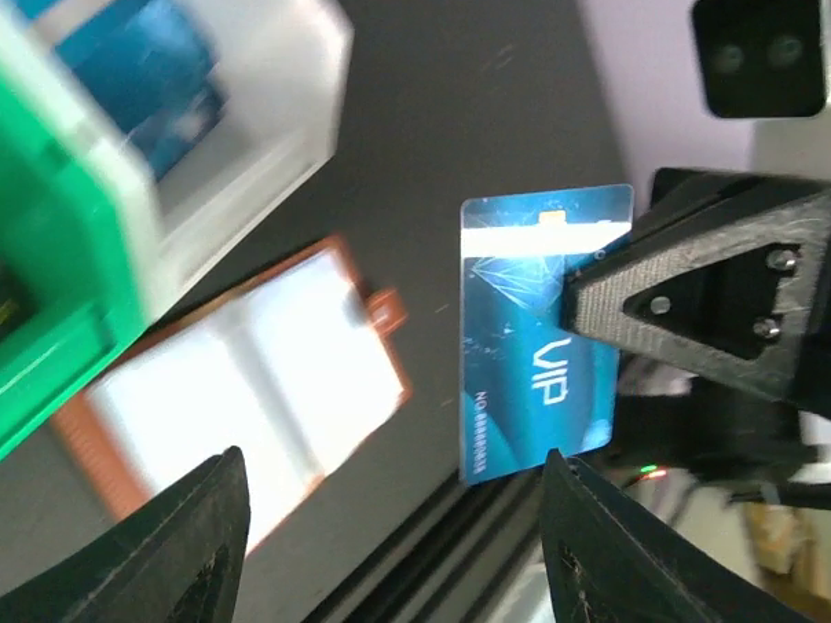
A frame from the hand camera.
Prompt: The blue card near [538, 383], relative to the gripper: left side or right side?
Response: right

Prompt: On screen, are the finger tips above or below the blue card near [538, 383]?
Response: below

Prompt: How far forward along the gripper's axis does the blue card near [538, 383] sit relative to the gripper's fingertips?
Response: about 57 mm

